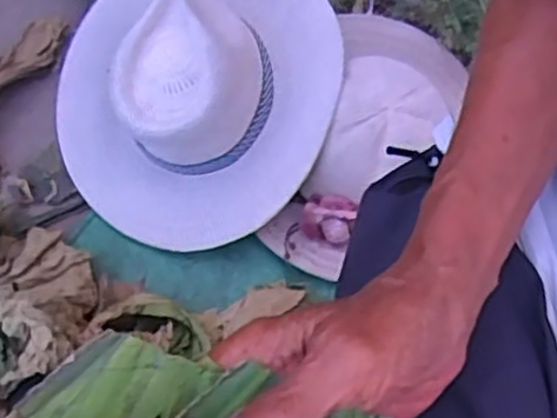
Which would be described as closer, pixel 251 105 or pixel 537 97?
pixel 537 97

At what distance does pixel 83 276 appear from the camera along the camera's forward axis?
0.71m

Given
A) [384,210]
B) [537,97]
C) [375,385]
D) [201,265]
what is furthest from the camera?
[201,265]

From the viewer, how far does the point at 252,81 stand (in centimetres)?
72.5

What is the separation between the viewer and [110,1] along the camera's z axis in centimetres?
83.2

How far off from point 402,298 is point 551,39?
15.5 centimetres

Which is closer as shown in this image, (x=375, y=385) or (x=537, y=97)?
(x=375, y=385)

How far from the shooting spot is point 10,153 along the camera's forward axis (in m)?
0.81

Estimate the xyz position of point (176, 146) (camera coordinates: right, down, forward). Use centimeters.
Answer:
(-10.2, -6.3, 71.2)

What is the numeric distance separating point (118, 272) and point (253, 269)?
0.14 meters

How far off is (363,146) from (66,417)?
52.1 centimetres

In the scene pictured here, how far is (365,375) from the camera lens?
0.24m

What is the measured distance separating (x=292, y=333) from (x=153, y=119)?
1.518ft

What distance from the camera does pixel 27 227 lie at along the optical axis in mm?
773

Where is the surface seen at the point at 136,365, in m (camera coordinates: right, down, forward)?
(-0.050, 0.055, 0.254)

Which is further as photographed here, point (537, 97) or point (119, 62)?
point (119, 62)

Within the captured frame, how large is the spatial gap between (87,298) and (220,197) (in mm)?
172

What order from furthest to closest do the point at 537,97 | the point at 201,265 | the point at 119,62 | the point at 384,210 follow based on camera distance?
the point at 201,265 > the point at 119,62 > the point at 384,210 > the point at 537,97

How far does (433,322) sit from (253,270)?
50.4 centimetres

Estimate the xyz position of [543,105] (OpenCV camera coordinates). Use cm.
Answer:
(12.0, -4.8, 33.2)

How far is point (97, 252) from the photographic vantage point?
0.76 m

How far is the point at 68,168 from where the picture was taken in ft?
2.62

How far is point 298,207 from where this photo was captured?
76.8 centimetres
